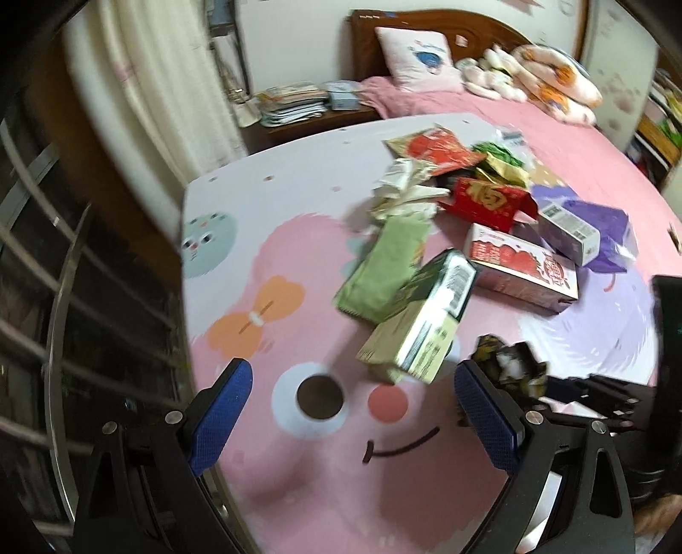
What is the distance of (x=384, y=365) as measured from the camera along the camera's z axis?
163mm

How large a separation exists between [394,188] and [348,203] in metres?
0.090

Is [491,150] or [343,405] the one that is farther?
[491,150]

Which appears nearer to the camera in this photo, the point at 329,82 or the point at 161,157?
the point at 161,157

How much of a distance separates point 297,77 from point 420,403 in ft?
4.717

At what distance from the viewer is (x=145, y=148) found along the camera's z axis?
34.3cm

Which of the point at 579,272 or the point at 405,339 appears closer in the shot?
the point at 405,339

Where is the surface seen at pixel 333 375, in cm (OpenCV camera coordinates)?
(-1.7, 7.6, 22.7)

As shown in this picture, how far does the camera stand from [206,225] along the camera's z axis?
337 mm

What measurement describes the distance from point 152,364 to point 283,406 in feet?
1.621

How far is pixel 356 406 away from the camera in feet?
0.694

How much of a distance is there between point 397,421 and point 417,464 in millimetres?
43

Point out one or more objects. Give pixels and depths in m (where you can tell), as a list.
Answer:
- green packet (386, 266): 0.240 m
- purple bag (605, 230)
- red box (490, 200): 0.269 m
- green-and-cream box (420, 324): 0.156 m
- strawberry carton (522, 266): 0.223 m
- metal window grille (51, 298)

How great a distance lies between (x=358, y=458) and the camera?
18.8 cm

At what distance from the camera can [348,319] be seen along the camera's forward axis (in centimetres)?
25.2

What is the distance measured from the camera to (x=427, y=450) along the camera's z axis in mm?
187

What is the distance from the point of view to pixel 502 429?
6.9 cm

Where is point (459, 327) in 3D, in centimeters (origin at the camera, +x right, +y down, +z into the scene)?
(10.3, 3.6, 23.8)
